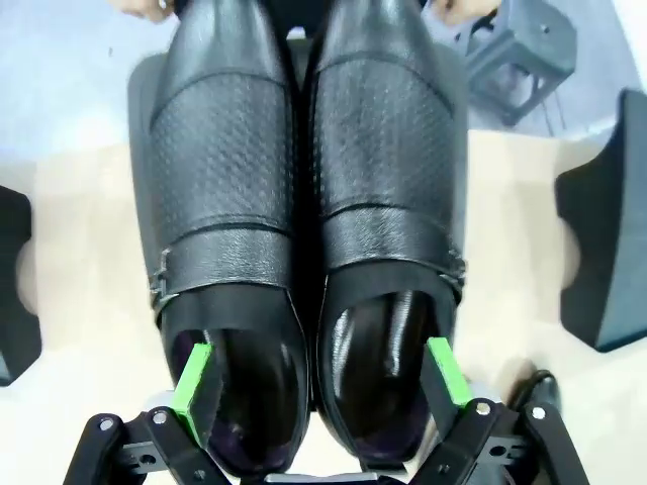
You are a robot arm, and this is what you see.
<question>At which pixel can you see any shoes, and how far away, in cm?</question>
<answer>(313, 202), 16 cm</answer>
